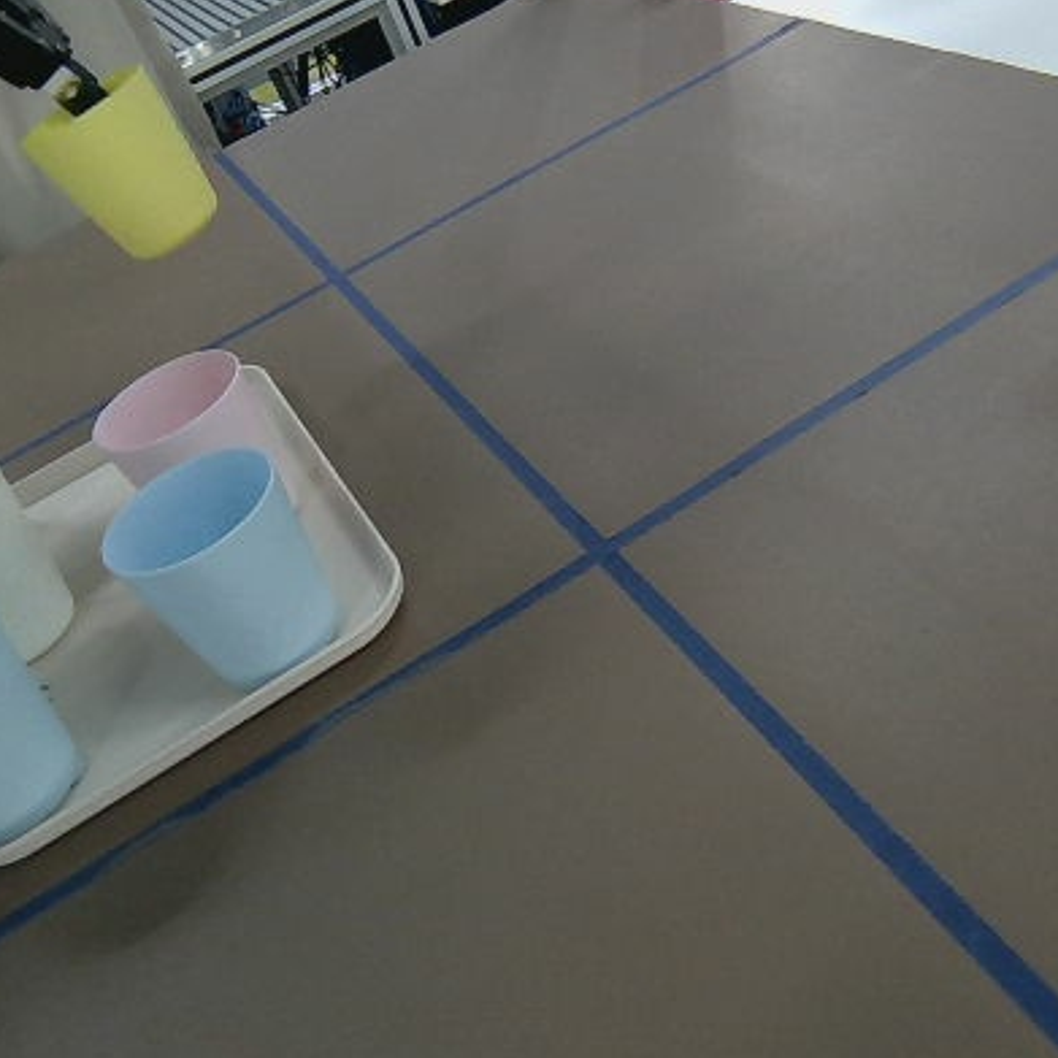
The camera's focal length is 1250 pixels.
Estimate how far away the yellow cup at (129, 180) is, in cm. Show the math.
Physical size ≈ 8.3 cm
Edges: (85, 111), (172, 248)
Size in the image = √((172 - 85)² + (248 - 111)²) = 162 px
Depth = focal length × physical size / size in the image = 1250 × 8.3 / 162 = 64.0 cm
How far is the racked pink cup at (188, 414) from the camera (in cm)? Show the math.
Physical size ≈ 7.9 cm
Edges: (92, 434), (259, 400)
Size in the image = √((259 - 92)² + (434 - 400)²) = 170 px
Depth = focal length × physical size / size in the image = 1250 × 7.9 / 170 = 58.1 cm
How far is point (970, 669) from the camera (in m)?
0.42
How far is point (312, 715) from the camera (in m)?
0.52
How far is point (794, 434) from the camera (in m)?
0.55
